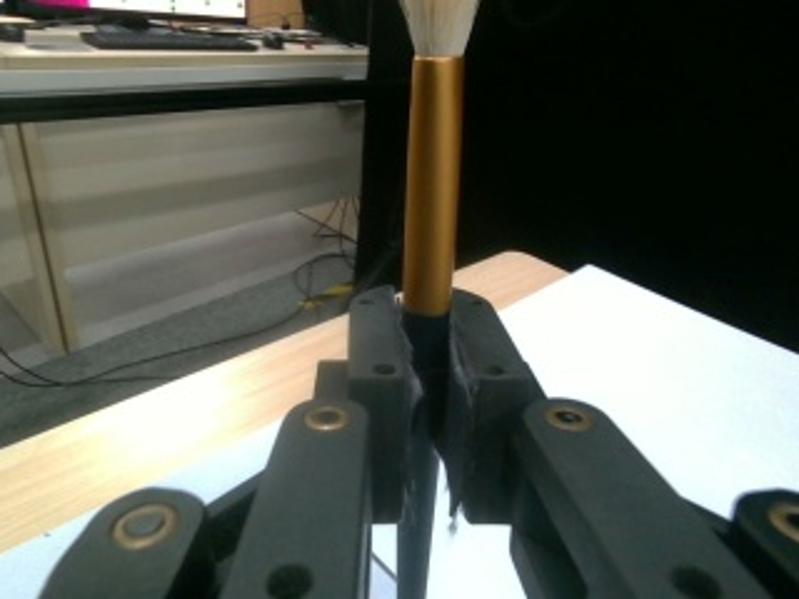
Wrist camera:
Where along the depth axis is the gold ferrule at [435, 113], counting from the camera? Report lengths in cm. approx. 8 centimeters
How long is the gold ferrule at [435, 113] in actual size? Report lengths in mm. approx. 41 millimeters
